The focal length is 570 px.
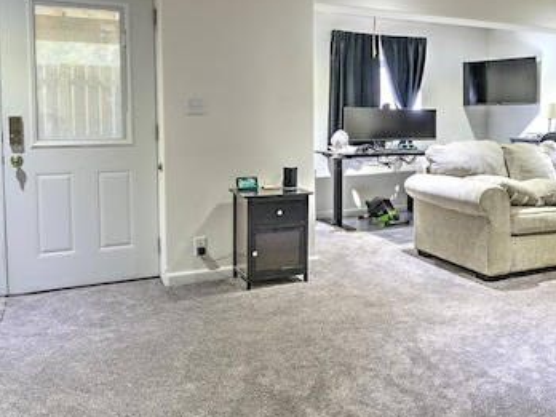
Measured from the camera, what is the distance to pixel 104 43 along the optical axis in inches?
156

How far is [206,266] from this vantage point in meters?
4.24

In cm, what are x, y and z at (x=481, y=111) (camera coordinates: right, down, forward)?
(274, -130, 735)

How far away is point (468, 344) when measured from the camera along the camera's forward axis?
292 centimetres

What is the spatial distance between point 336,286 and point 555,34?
4035 mm

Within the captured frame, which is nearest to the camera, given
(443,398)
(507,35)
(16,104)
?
(443,398)

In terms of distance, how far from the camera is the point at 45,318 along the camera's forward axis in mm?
3570

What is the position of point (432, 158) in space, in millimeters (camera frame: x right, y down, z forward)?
(1270, -406, 4592)

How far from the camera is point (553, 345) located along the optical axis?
2845 millimetres

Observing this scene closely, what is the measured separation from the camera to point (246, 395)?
2.54 metres

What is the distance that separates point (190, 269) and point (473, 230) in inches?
79.7

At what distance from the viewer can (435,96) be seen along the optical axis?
7043mm

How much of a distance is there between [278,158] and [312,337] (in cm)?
159

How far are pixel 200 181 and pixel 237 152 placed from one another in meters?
0.33

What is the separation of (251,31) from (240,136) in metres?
0.76

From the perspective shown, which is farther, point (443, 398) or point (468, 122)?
point (468, 122)

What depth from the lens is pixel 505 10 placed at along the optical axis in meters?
5.03

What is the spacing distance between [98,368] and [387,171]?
450 cm

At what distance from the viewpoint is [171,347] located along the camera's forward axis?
3.09 meters

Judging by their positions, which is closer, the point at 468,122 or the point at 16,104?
the point at 16,104

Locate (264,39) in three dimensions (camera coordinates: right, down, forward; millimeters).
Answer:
(-99, -1236, 4119)

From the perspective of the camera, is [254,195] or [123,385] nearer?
[123,385]

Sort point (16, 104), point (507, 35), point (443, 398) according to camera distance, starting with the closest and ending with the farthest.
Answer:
point (443, 398) → point (16, 104) → point (507, 35)
